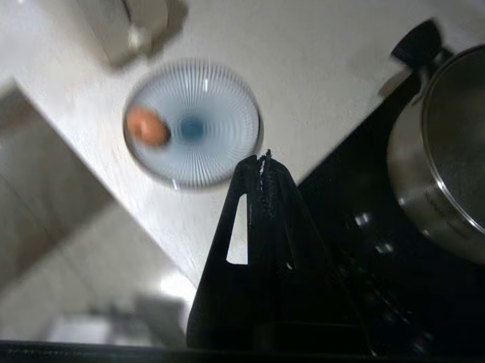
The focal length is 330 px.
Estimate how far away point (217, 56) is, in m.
0.497
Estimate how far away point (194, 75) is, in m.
0.459
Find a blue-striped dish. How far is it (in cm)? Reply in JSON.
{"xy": [196, 93], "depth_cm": 46.3}
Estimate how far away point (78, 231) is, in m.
1.223
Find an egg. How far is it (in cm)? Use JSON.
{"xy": [146, 126], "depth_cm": 40.9}
